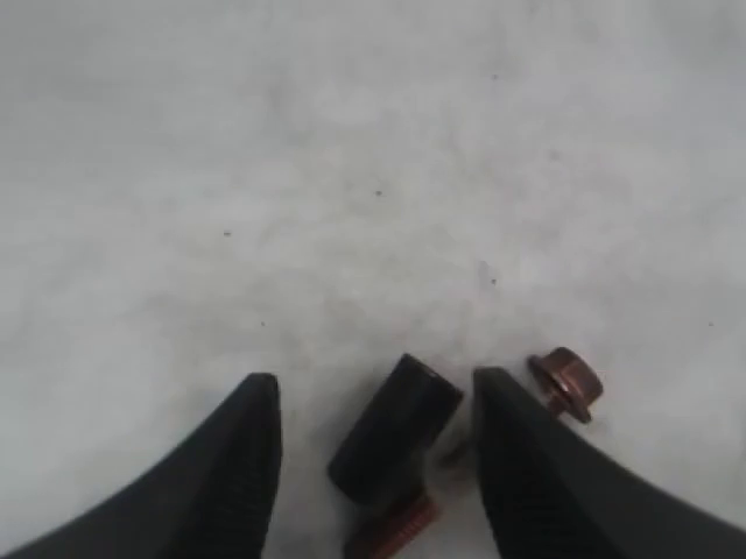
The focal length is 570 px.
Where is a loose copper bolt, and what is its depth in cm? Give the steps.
Location: (568, 381)
Opposite edges: (552, 351), (589, 422)
Size in pixels = √((589 − 552)² + (422 − 351)²) = 80 px
Physical size ≈ 1.9 cm
Distance = focal length × physical size ÷ size in pixels = 570 × 1.9 ÷ 80 = 13.5 cm
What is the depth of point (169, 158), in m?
0.146
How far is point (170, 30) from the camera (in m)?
0.148
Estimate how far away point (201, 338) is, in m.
0.144
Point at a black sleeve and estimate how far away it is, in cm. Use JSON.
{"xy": [396, 438], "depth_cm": 13.3}
